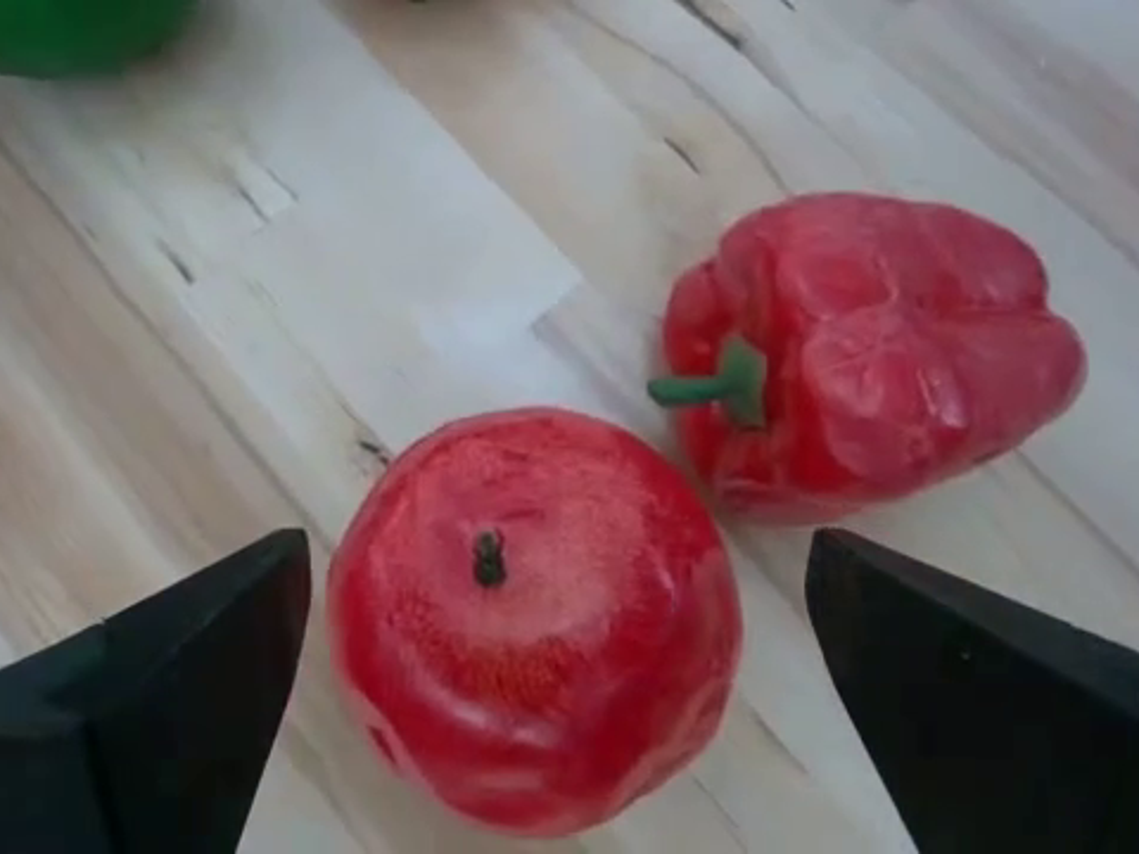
If this photo were mirrored horizontally, which would appear on the right, the small red fruit seen at x=537, y=603 or the red pepper seen at x=874, y=357? Return JSON.
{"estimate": "the small red fruit"}
After trading the spots of the red pepper seen at x=874, y=357 and the small red fruit seen at x=537, y=603, which way would the small red fruit seen at x=537, y=603 have moved in the picture, right or left? Return JSON.
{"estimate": "right"}
